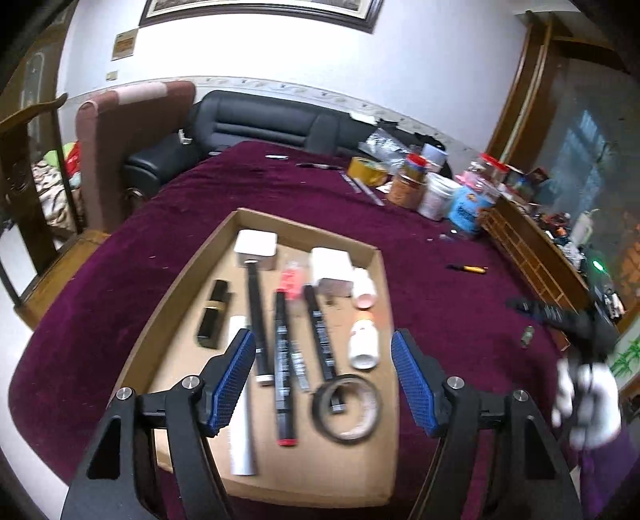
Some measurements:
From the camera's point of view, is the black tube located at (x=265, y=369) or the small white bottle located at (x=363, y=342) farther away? small white bottle
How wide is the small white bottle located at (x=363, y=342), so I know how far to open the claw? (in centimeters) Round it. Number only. 3
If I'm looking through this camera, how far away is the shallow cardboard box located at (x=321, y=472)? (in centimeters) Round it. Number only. 14
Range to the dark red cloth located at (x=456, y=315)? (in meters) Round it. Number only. 0.33
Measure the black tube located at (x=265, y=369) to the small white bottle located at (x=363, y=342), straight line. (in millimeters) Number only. 92
